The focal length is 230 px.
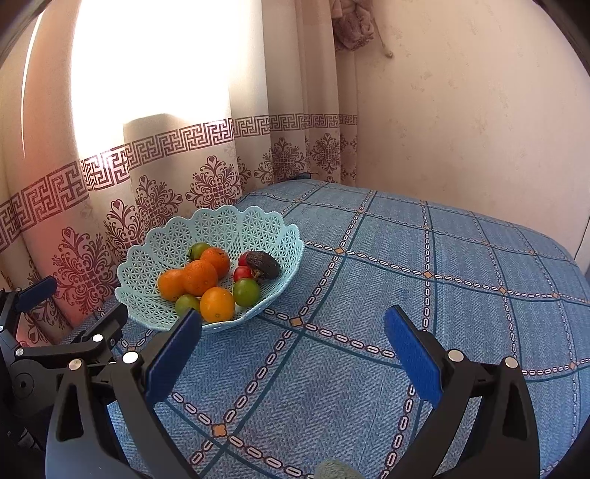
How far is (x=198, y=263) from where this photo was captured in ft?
0.737

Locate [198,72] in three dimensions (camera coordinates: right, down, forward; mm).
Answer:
(-190, -334, 335)

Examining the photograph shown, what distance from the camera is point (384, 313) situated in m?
0.223

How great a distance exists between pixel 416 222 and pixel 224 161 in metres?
0.390

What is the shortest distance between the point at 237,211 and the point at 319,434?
0.291 meters

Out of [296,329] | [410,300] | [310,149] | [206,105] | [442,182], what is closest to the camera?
[296,329]

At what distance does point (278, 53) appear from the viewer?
18.01 inches

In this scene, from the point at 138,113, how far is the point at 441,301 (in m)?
0.553

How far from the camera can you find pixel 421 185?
98.9cm

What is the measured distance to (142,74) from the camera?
0.871ft

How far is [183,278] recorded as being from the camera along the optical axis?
22.2cm

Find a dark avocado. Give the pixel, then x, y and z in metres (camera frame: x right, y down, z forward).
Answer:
[262,264], at (-0.033, 0.025, 0.232)

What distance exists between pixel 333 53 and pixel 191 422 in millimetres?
938

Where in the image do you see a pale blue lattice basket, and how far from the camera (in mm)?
(165,244), 285 mm

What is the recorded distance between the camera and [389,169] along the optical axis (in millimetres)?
1041

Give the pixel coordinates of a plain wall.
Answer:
(480,111)

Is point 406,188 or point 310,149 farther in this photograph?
point 406,188

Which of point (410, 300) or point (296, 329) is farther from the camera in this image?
point (410, 300)

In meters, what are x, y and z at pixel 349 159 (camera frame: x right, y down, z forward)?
(0.269, -0.397, 1.069)

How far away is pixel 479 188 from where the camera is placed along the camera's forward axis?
819 mm
